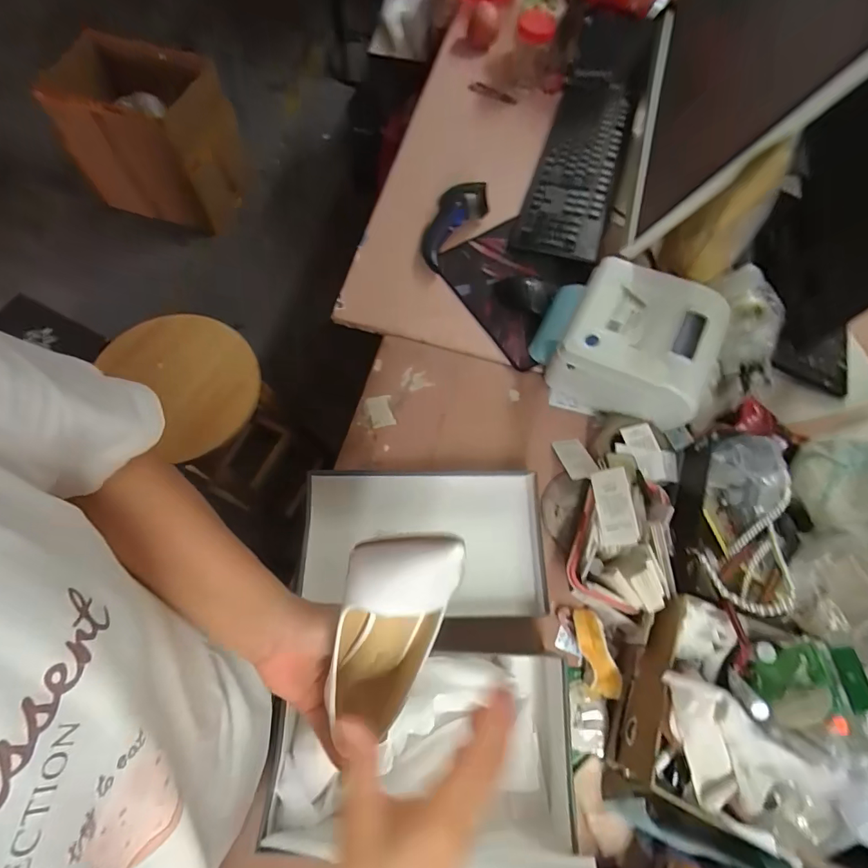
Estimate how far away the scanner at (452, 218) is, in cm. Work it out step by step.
Edges: (484, 182), (421, 256)
Real span ≈ 16.1 cm
Span in the image = √((484 - 421)² + (256 - 182)²) = 97 px
Focal length ≈ 450 px
Distance from the camera = focal length × real span / span in the image = 450 × 16.1 / 97 = 74.7 cm
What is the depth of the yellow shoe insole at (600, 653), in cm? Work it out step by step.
Edges: (584, 607), (611, 700)
Real span ≈ 11.6 cm
Span in the image = √((611 - 584)² + (700 - 607)²) = 97 px
Distance from the camera = focal length × real span / span in the image = 450 × 11.6 / 97 = 53.8 cm
